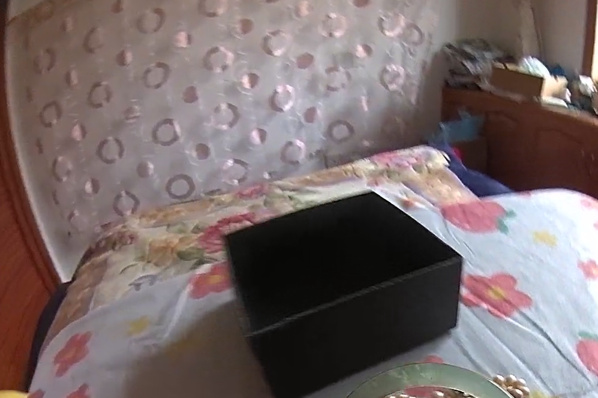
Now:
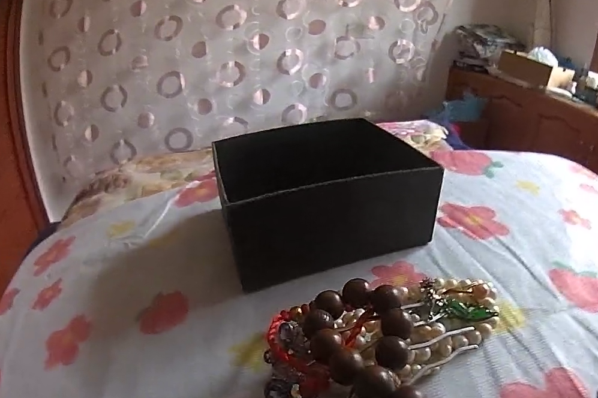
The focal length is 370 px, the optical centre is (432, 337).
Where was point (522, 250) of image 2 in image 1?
[548, 323]
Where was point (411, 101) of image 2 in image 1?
[408, 127]
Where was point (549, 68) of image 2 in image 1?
[540, 79]
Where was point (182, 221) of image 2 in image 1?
[200, 317]
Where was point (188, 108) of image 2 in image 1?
[186, 154]
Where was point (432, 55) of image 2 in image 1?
[423, 77]
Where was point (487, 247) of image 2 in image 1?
[514, 326]
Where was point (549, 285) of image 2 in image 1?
[577, 362]
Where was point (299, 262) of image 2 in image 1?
[332, 375]
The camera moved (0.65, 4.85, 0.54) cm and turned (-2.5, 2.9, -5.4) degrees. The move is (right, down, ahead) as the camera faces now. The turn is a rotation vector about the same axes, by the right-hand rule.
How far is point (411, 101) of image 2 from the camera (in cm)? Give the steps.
Match in image 1: (408, 127)
Lens distortion: too large to triangulate
Depth: about 185.7 cm
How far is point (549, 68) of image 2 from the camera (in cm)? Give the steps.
Match in image 1: (540, 79)
Lens distortion: too large to triangulate
Depth: about 132.1 cm
